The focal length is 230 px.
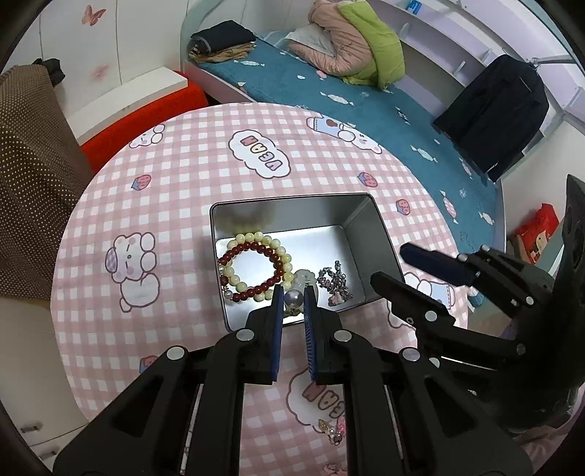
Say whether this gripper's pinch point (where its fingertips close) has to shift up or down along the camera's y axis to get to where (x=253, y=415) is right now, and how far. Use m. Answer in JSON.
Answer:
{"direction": "down", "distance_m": 0.126}

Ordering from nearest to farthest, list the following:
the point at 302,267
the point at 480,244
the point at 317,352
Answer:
1. the point at 317,352
2. the point at 302,267
3. the point at 480,244

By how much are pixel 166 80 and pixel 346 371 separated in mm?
1249

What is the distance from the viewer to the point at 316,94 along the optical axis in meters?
0.893

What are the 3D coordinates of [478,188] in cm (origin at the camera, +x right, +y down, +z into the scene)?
(110.7, -28.2, 97.8)

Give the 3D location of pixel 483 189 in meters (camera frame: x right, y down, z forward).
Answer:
(1.190, -0.288, 1.002)

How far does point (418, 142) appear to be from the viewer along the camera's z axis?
3.141 feet

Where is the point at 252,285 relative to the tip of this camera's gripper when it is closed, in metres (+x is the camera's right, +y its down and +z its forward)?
(-0.038, 0.012, 0.072)

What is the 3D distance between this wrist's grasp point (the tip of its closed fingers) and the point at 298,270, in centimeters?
8.7

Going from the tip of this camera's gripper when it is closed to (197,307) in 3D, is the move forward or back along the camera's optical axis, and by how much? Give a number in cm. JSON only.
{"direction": "forward", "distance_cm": 5.2}

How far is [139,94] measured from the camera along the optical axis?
694 millimetres

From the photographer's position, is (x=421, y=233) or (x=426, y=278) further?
(x=421, y=233)

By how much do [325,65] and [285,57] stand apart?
261mm

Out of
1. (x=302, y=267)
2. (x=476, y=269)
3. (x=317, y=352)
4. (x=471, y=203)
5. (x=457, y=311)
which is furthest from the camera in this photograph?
(x=471, y=203)

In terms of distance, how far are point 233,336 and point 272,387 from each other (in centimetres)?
13.3

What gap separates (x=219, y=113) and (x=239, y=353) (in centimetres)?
32.9

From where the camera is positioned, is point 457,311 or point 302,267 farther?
point 457,311

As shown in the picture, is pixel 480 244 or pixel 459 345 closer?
pixel 459 345

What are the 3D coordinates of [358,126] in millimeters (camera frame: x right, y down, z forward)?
(278, -466, 851)

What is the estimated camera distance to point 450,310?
0.247 metres

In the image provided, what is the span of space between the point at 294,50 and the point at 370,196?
138.4 centimetres

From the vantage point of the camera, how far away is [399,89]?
1.279m

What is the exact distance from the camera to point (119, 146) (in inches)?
28.45

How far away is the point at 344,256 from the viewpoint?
240mm

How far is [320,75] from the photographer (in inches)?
39.81

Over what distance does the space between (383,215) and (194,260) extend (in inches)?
9.33

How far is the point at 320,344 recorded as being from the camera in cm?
7.8
